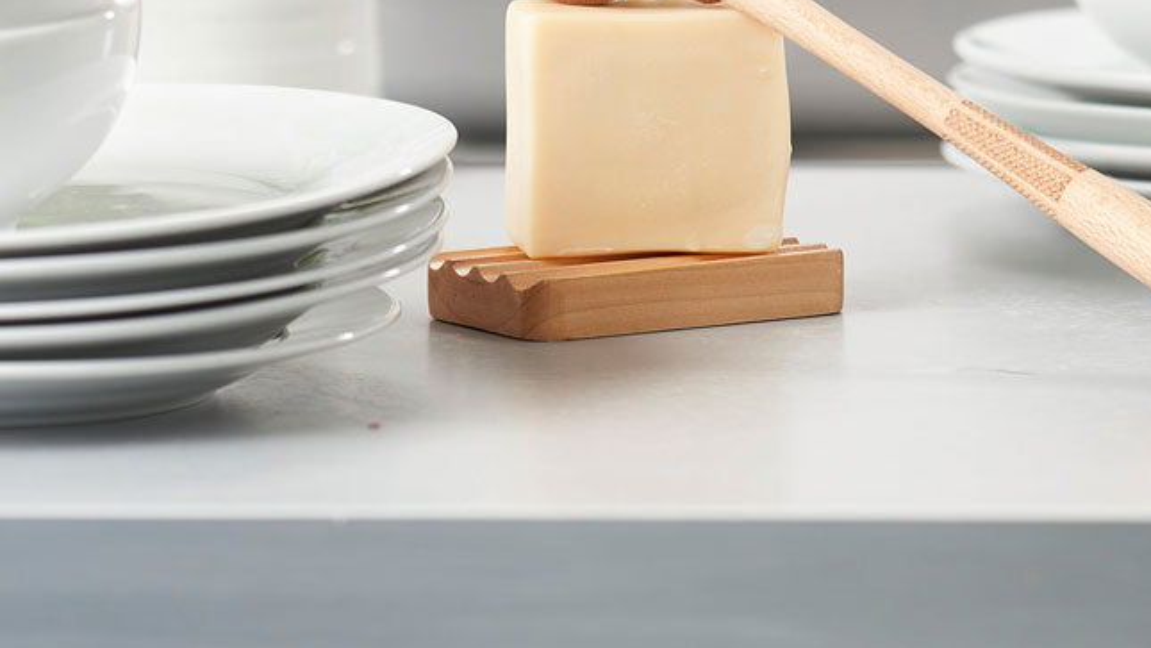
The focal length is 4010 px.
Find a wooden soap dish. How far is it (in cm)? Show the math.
Pixel: (629, 291)
Endpoints: (429, 295), (839, 284)
Size in pixels = sqrt((839 - 429)^2 + (295 - 284)^2) = 410 px
Physical size: about 9.0 cm
Distance from the camera = focal length * physical size / size in pixels = 4010 * 9.0 / 410 = 88.0 cm
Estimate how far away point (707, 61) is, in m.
0.880
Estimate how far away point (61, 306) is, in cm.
78.3
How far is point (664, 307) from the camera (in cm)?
87.8
